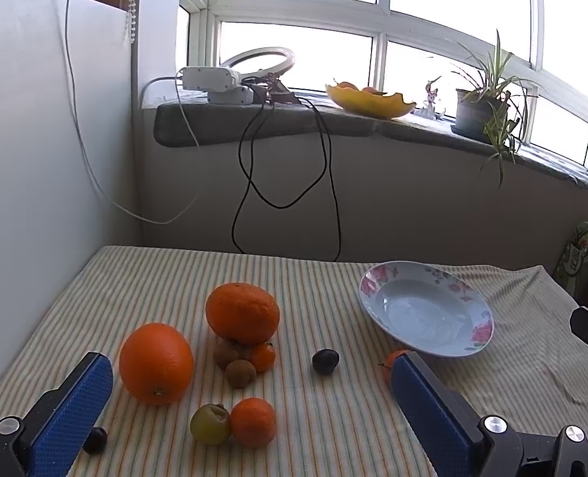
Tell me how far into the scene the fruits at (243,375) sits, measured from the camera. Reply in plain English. The z-distance from the camera to the fruits at (243,375) is 27.4 centimetres.
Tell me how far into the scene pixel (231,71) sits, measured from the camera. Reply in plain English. The z-distance from the camera to pixel (231,71) is 57.2 centimetres.
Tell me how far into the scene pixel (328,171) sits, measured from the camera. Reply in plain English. The z-distance from the camera to pixel (328,171) is 64.3 centimetres.
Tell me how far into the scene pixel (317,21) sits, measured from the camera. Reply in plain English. The z-distance from the camera to pixel (317,21) is 112.9 centimetres.
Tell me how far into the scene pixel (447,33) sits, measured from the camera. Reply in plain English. The z-distance from the camera to pixel (447,33) is 116.6 centimetres.
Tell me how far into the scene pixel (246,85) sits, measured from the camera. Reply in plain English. The z-distance from the camera to pixel (246,85) is 61.2 centimetres.
